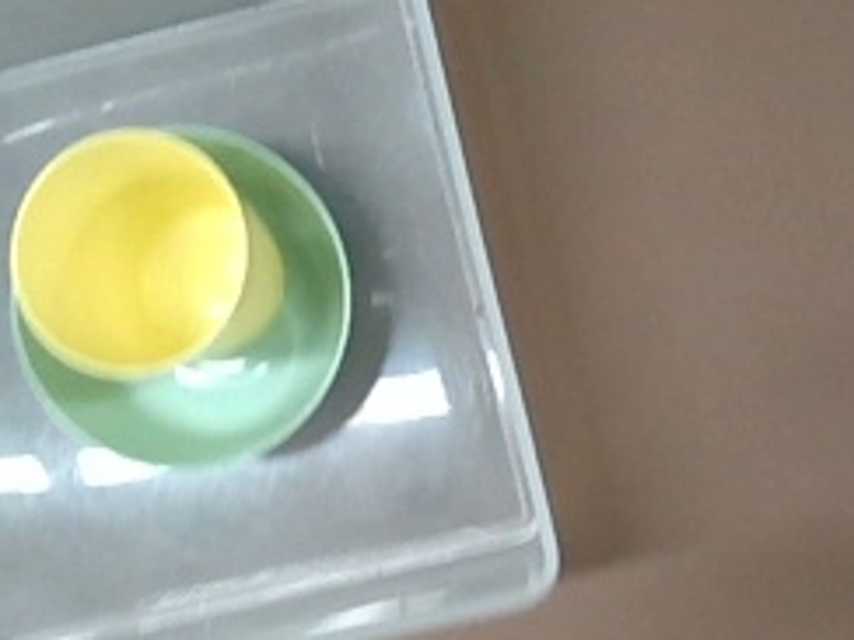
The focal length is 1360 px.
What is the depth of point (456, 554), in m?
0.520
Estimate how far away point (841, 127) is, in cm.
50.9
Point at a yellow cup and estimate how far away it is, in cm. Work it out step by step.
Location: (141, 264)
Edges: (108, 134), (171, 364)
Span in pixels = sqrt((171 - 108)^2 + (364 - 134)^2) = 238 px
Actual span: about 7.4 cm
Distance from the camera = focal length * actual span / span in pixels = 1360 * 7.4 / 238 = 42.3 cm
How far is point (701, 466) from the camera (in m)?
0.516
